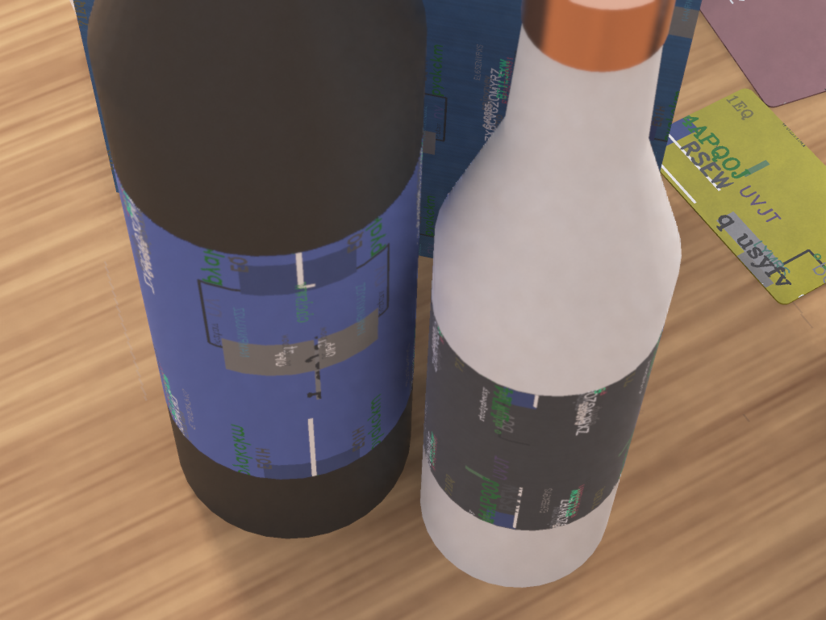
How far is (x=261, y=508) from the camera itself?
1.512ft

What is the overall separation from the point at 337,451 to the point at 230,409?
0.039m

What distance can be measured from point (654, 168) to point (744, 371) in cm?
18.7

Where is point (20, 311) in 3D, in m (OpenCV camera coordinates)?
(-0.134, 0.000, 0.522)

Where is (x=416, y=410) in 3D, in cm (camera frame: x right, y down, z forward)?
(0.1, 3.3, 50.3)

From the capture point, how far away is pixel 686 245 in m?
0.543

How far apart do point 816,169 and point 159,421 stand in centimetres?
25.5

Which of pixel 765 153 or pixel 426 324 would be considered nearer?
pixel 426 324

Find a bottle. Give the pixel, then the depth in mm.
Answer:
[549,298], 347 mm

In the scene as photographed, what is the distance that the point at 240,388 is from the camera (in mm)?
403

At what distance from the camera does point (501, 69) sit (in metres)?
0.451

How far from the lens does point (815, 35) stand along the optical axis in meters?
0.600

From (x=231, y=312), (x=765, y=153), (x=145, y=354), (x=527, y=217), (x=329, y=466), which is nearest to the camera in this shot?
(x=527, y=217)

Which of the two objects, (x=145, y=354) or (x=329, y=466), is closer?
(x=329, y=466)

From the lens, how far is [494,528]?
0.438 m

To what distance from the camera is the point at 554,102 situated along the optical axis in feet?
1.019

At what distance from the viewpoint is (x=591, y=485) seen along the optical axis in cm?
42.2

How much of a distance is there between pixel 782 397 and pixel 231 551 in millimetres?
188
